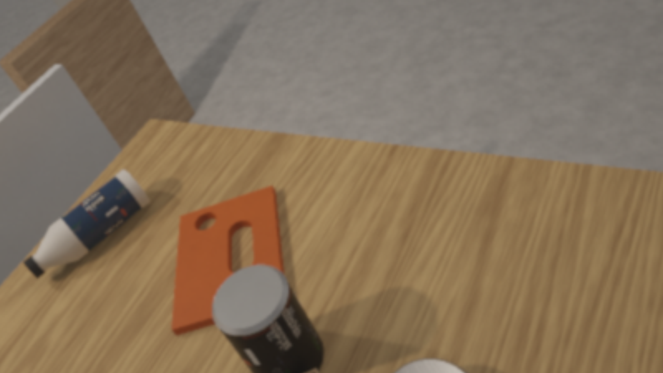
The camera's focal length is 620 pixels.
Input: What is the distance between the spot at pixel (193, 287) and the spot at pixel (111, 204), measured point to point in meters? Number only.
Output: 0.195
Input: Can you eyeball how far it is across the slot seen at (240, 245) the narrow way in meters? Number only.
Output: 0.032
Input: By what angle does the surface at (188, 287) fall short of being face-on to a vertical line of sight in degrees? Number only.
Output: 0
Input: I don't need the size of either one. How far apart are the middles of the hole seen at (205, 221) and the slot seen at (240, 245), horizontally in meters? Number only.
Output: 0.077
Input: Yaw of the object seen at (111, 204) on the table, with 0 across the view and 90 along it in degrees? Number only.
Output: 43
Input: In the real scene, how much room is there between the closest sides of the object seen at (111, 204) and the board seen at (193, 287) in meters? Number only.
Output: 0.069
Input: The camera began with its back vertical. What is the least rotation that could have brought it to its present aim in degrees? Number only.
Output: 42
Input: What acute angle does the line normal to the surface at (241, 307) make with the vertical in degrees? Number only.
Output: 0
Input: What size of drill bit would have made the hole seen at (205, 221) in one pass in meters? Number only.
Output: 0.031
